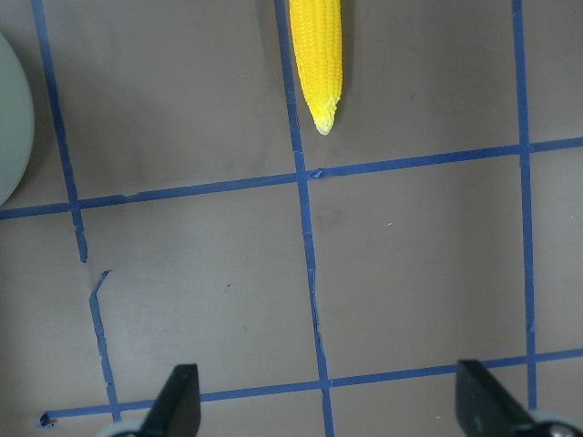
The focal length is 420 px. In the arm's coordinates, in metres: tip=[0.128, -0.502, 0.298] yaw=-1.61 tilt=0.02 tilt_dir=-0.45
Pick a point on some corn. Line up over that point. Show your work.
Corn: pixel (314, 18)
Spot straight below the gripper: (304, 249)
Offset right in the image ≈ 0.012 m
Offset up in the image ≈ 0.221 m
Image right, in the arm's axes = (cos(yaw), sin(yaw)) = (cos(-1.61), sin(-1.61)) = (-0.039, -0.999)
Image up, in the arm's axes = (-sin(yaw), cos(yaw)) = (0.999, -0.039)
Move = offset right · image right + offset up · image up = 0.012 · (-0.039, -0.999) + 0.221 · (0.999, -0.039) = (0.220, -0.021) m
New position = tip + move = (0.128, -0.502) + (0.220, -0.021) = (0.348, -0.523) m
Distance to move = √(0.220² + (-0.021)²) = 0.221 m
Lined up before the move (within 0.02 m)? 0.221 ≥ 0.02, so no
